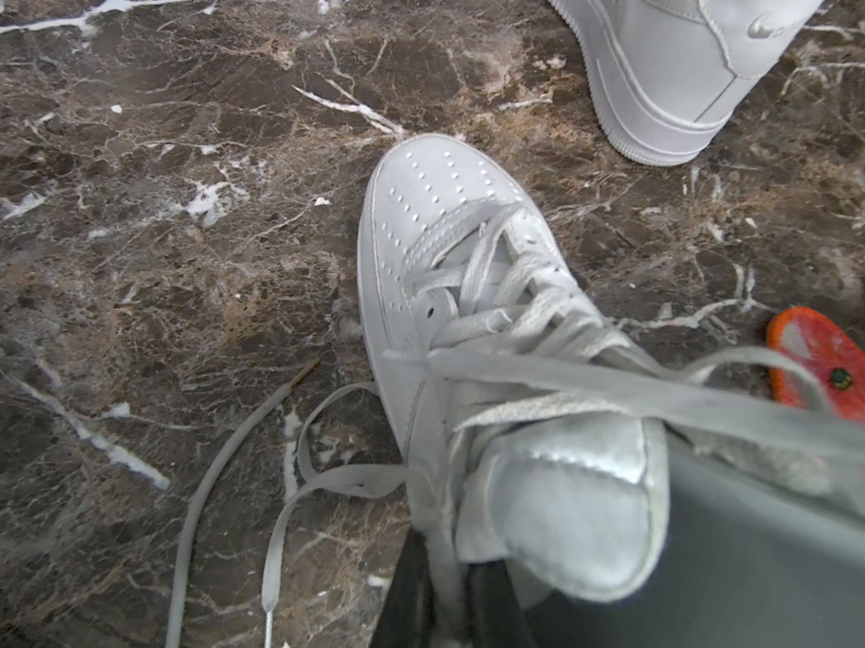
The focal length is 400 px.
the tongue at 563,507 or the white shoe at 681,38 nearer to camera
the tongue
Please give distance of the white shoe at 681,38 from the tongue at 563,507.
9.9in
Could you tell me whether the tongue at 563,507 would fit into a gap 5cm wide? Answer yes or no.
yes
